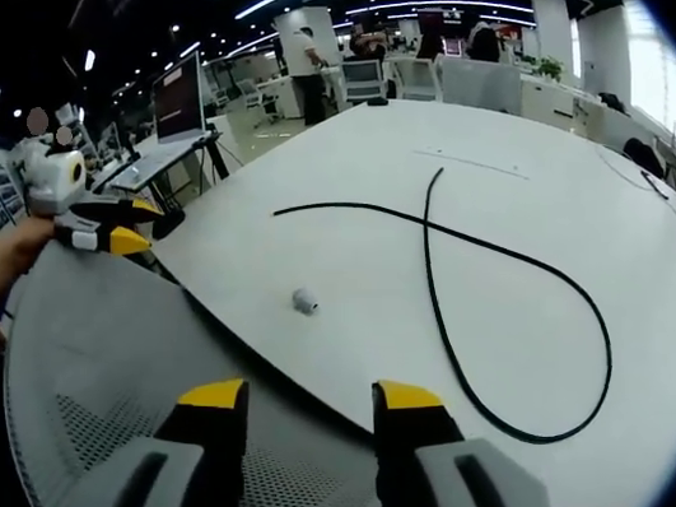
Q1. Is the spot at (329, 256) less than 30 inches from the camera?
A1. Yes.

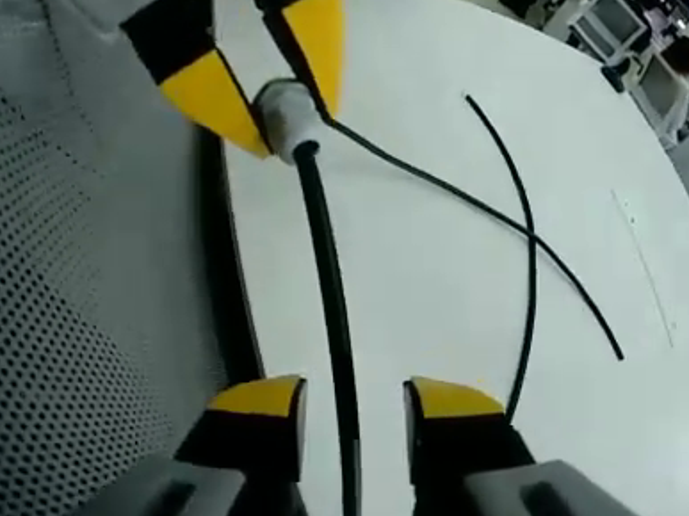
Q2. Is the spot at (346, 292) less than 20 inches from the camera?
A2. Yes.

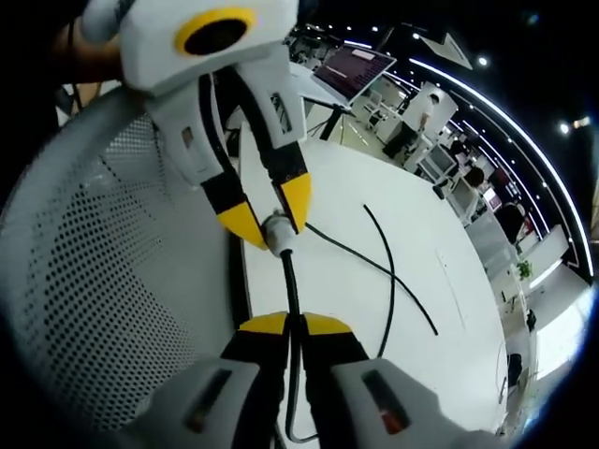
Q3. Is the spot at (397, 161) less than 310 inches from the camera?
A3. Yes.

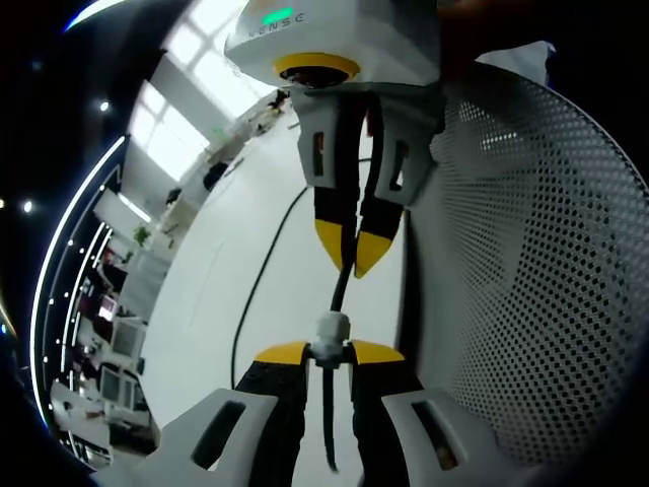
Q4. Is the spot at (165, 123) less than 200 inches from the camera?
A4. Yes.

